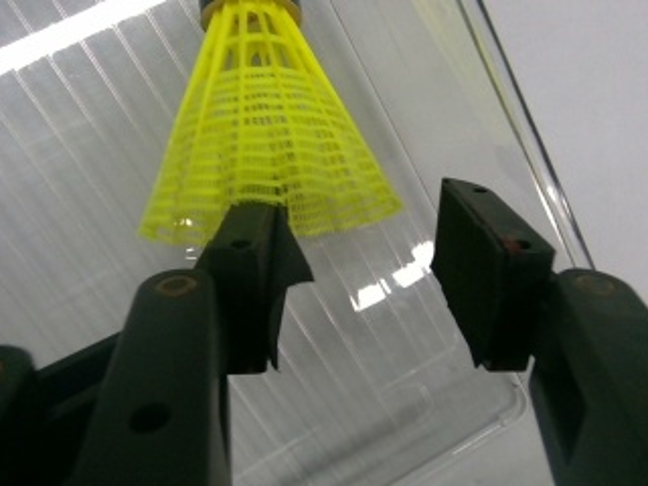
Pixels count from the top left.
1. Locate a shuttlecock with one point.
(266,130)
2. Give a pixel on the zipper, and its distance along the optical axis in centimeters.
I can't see the zipper here.
